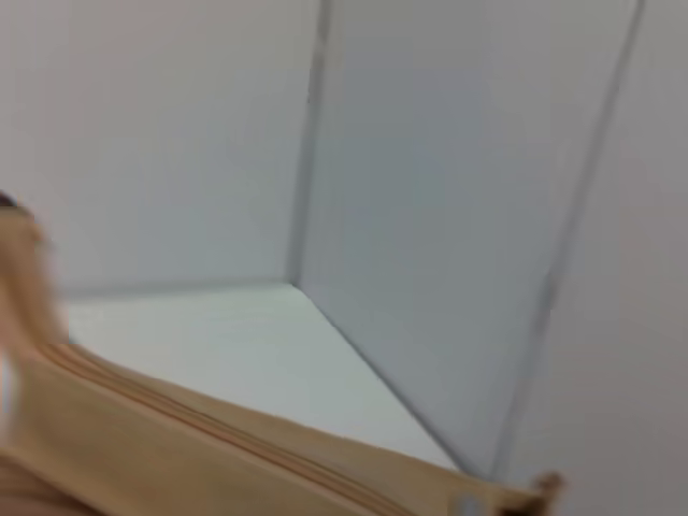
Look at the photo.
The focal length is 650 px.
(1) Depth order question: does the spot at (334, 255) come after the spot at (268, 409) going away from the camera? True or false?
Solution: true
